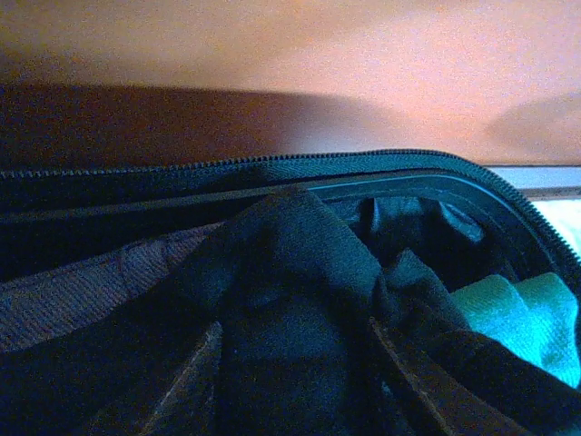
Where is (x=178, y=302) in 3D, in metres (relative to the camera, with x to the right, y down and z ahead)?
(-0.029, 0.022, 0.092)

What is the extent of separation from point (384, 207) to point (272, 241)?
0.06m

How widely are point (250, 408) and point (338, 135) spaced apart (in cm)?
17.3

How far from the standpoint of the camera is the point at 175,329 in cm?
9.1

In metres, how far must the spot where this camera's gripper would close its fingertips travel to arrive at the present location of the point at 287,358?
0.008

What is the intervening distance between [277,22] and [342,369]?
125 mm

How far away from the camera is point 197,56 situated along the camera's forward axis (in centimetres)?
14.5

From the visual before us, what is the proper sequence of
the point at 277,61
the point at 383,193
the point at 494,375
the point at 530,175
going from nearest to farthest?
the point at 494,375, the point at 383,193, the point at 277,61, the point at 530,175

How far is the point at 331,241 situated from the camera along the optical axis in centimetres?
9.7

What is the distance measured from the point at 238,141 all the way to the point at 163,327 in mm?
137

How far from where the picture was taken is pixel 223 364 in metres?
0.09

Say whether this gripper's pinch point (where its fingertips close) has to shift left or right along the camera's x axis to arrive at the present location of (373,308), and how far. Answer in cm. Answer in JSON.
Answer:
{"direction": "right", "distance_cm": 2.1}

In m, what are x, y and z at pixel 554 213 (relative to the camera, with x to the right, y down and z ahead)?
(0.221, -0.003, 0.295)

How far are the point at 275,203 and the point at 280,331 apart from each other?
0.03 m

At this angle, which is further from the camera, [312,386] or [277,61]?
[277,61]

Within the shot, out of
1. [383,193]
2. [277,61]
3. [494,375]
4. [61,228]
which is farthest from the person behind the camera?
[277,61]

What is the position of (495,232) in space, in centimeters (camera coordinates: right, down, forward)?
(8.3, 0.6, 14.3)

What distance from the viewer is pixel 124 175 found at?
103mm

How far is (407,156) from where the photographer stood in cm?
12.8

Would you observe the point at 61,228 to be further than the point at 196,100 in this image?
No

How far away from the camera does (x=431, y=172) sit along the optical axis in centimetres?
13.0

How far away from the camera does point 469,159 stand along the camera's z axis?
29.6cm

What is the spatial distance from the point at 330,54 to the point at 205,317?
0.13m

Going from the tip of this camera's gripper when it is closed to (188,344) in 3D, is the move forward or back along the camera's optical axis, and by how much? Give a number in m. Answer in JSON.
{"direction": "back", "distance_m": 0.019}

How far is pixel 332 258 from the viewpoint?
0.316 ft

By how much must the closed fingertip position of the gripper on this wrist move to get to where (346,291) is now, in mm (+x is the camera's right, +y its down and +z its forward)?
(13, -13, 1)
